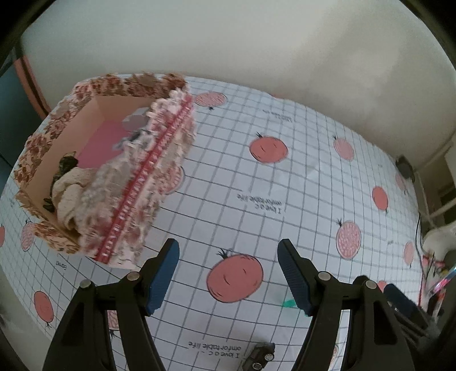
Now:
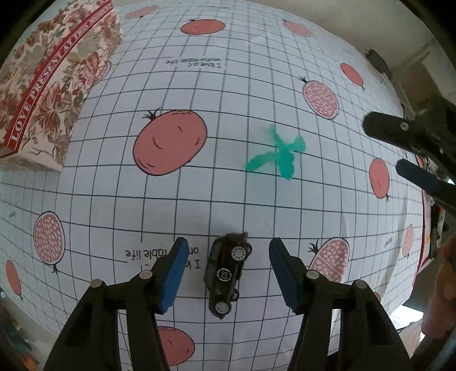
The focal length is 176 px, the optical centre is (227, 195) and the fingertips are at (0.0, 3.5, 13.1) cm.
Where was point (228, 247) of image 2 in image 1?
[261, 351]
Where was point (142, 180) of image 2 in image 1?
[212, 303]
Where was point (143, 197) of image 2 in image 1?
[210, 314]
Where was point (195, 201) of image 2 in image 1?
[246, 322]
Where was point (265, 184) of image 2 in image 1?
[292, 315]
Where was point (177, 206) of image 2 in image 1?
[234, 323]
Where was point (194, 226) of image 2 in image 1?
[242, 335]
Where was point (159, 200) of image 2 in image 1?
[222, 317]
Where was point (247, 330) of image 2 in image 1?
out of view
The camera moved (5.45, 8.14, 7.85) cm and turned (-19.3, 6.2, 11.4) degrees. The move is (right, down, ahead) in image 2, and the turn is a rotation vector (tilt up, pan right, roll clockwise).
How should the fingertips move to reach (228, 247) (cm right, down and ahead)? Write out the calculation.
In image 1: (261, 351)
Lens distortion: too large to triangulate
Depth ≈ 12.9 cm
Right of the camera ≈ 0.1 cm
Down from the camera ≈ 4.0 cm
From the fingertips = (right, down, depth) - fingertips = (0.1, 4.0, 12.9) - (0.0, 3.5, 13.1) = (0.1, 0.5, -0.2) cm
Would closing now pinch that exact spot? yes
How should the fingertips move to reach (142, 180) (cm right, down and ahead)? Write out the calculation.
In image 1: (212, 303)
Lens distortion: too large to triangulate
Depth ≈ 14.4 cm
Right of the camera ≈ -7.5 cm
Down from the camera ≈ -1.4 cm
From the fingertips = (right, down, depth) - fingertips = (-7.5, -1.4, 14.4) - (0.0, 3.5, 13.1) = (-7.5, -4.9, 1.3) cm
Would closing now pinch that exact spot? no
